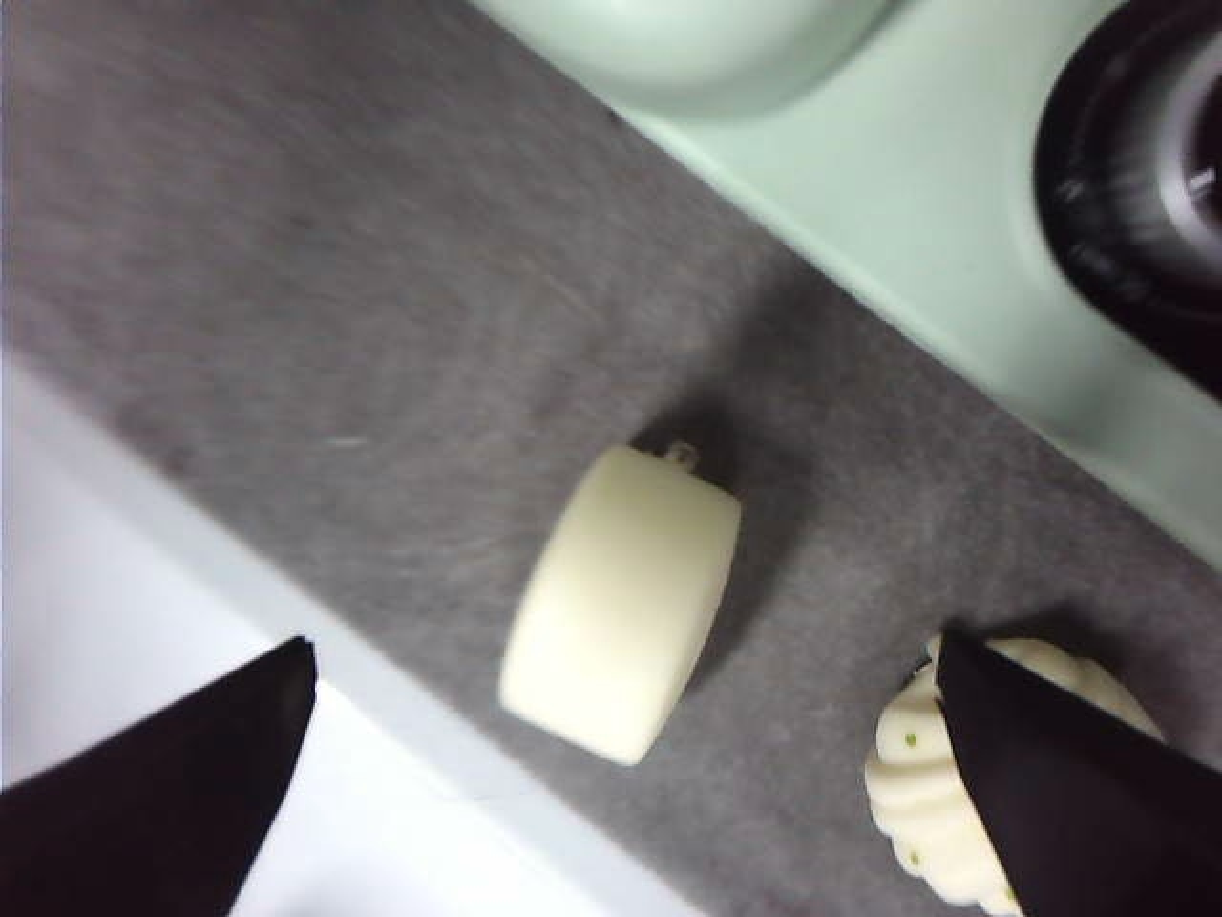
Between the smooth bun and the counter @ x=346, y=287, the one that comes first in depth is the smooth bun.
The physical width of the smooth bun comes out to 4 cm.
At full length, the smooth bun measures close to 7 cm.
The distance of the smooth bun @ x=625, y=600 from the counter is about 10 cm.
